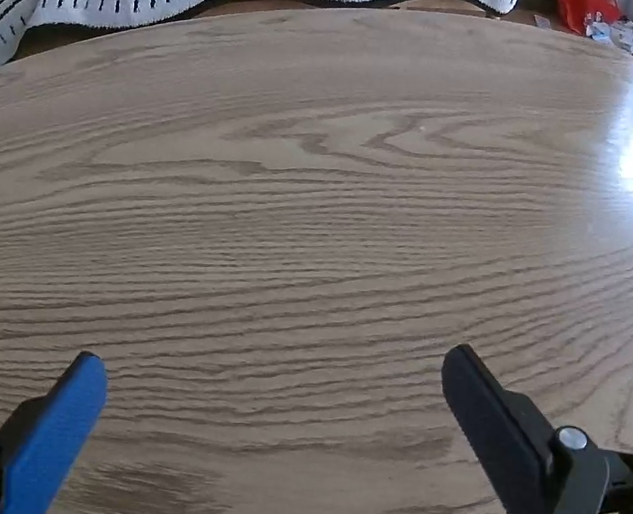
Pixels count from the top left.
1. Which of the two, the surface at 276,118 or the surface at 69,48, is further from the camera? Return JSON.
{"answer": "surface at 69,48"}
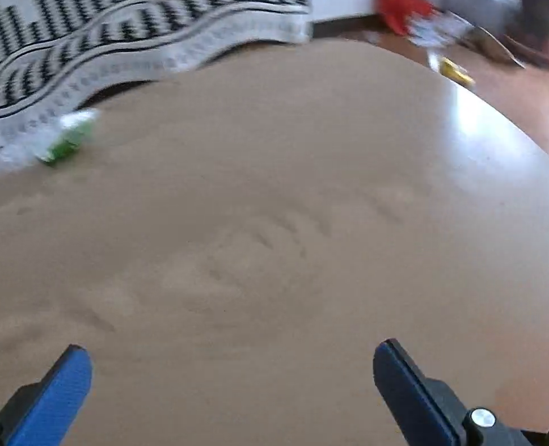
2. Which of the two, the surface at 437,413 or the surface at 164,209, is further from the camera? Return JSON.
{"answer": "surface at 164,209"}
